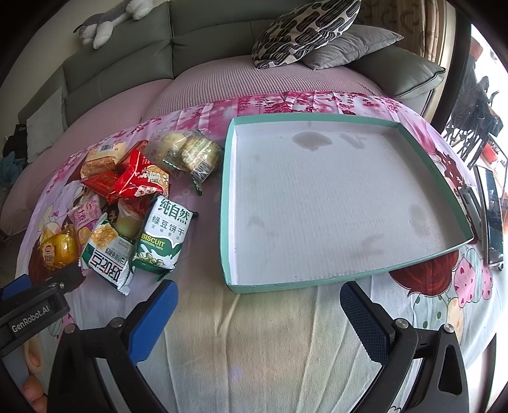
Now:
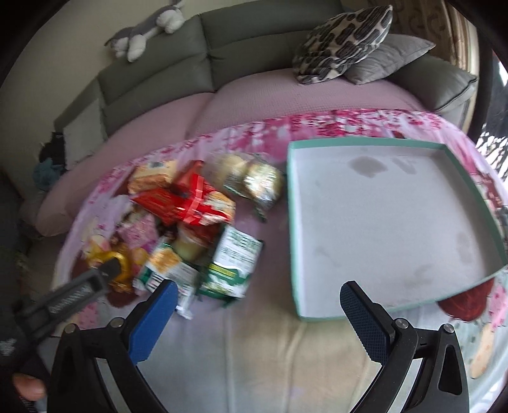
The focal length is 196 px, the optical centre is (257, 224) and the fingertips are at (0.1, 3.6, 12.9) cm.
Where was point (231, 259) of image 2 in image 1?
[162, 228]
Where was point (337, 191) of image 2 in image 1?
[276, 163]
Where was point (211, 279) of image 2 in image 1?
[142, 249]
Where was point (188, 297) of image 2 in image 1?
[124, 271]
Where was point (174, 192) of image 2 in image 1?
[120, 173]
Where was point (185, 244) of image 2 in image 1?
[122, 218]
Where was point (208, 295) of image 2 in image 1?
[141, 267]
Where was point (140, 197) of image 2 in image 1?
[89, 179]
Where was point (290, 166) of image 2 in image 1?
[229, 141]
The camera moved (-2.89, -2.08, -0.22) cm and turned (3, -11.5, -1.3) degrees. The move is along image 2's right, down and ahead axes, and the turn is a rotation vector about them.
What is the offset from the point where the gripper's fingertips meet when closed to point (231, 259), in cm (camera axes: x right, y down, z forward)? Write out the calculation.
In image 1: (162, 228)
Lens distortion: too large to triangulate
Estimated depth ≈ 17.7 cm
Right of the camera = (x − centre x) × depth / focal length = (231 − 257) × 17.7 / 196 = -2.3 cm
Down from the camera = (y − centre y) × depth / focal length = (259 − 224) × 17.7 / 196 = 3.2 cm
Offset = (right, down, depth) − fingertips = (-2.3, 3.2, 17.7) − (0.1, 3.6, 12.9) = (-2.4, -0.4, 4.8) cm
Would the fingertips close on that exact spot? no
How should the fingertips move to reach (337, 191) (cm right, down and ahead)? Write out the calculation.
In image 1: (276, 163)
Lens distortion: too large to triangulate
Estimated depth ≈ 23.4 cm
Right of the camera ≈ 10.2 cm
Down from the camera ≈ -4.2 cm
Offset = (right, down, depth) − fingertips = (10.2, -4.2, 23.4) − (0.1, 3.6, 12.9) = (10.1, -7.8, 10.5) cm
Would the fingertips close on that exact spot? no
